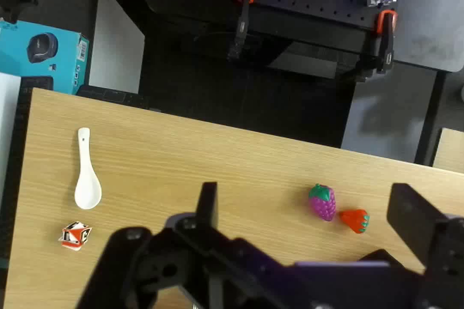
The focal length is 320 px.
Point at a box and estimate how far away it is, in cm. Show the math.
Location: (41, 50)
Edges: (35, 76), (46, 26)
Size in pixels = √((46 - 35)² + (76 - 26)²) = 51 px
True size ≈ 10.3 cm
Distance = focal length × true size / size in pixels = 320 × 10.3 / 51 = 64.6 cm
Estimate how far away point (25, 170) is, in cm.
54.6
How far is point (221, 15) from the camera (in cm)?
55.1
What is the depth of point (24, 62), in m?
0.639
